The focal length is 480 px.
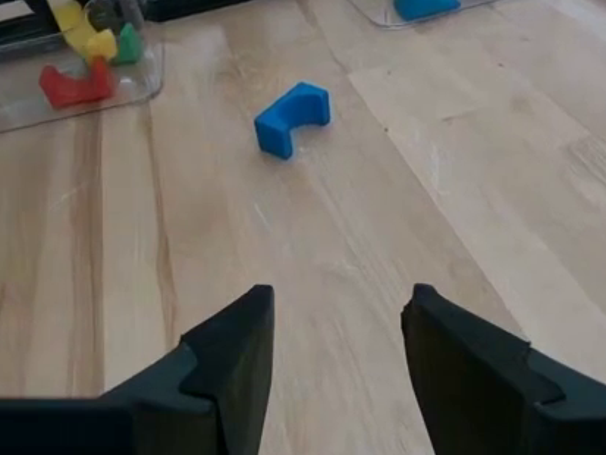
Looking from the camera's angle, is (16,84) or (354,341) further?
(16,84)

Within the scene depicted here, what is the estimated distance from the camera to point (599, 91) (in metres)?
0.390

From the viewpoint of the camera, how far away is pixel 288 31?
518 mm

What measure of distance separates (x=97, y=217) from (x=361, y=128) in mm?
222

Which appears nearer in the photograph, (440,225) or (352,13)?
(440,225)

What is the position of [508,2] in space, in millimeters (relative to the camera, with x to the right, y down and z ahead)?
(220, -242, 504)

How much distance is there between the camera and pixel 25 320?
308 mm

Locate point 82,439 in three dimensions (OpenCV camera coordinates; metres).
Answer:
(-0.016, 0.016, 0.035)

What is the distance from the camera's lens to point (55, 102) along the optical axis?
0.452 m

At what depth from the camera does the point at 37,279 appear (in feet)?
1.079

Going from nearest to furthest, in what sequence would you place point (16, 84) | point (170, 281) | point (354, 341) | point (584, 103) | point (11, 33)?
1. point (354, 341)
2. point (170, 281)
3. point (584, 103)
4. point (16, 84)
5. point (11, 33)

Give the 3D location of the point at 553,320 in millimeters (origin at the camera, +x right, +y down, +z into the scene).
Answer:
(140, 52, 266)

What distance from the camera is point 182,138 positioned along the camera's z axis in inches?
16.35

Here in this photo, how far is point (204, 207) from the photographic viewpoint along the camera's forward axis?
0.356m

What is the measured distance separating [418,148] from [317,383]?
0.661 feet

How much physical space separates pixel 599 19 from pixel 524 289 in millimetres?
341

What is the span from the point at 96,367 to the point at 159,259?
0.081 meters

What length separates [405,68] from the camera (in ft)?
1.464

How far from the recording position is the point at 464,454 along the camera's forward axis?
7.7cm

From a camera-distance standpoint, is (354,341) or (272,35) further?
(272,35)

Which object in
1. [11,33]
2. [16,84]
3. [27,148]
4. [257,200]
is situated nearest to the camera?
[257,200]

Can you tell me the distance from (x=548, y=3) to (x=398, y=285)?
392 mm

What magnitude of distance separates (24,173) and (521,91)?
434 mm
